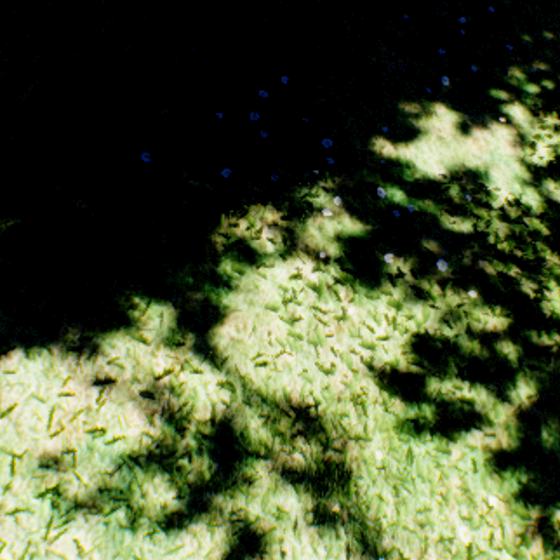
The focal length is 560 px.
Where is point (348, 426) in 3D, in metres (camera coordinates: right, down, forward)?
(0.44, 0.88, 3.58)

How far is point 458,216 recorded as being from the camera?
4.53 m

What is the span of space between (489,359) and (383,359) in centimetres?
82

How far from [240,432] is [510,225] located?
9.45 feet

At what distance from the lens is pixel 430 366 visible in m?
3.91

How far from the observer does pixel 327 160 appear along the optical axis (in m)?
4.36

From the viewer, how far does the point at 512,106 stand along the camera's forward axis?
17.5ft

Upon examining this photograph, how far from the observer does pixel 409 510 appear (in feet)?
11.3

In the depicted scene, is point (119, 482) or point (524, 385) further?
point (524, 385)

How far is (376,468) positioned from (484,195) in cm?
252

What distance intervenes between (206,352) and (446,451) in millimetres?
1639

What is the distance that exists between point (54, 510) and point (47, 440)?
1.08ft

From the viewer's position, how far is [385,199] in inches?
172

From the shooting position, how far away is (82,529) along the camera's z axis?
301cm

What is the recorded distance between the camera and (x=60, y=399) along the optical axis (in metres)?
3.19

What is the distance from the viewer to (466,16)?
5.76 m

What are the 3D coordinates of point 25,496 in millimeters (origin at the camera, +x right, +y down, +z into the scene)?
(-1222, 1017, 2992)

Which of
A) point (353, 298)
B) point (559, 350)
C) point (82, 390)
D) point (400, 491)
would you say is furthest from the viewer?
point (559, 350)

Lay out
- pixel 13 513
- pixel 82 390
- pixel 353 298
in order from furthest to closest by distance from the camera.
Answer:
pixel 353 298, pixel 82 390, pixel 13 513

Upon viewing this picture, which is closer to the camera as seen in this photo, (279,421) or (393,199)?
(279,421)

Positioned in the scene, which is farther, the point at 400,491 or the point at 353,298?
the point at 353,298

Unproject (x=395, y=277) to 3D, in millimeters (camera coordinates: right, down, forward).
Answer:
(862, -41, 4080)

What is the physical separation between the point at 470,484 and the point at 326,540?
3.35 feet
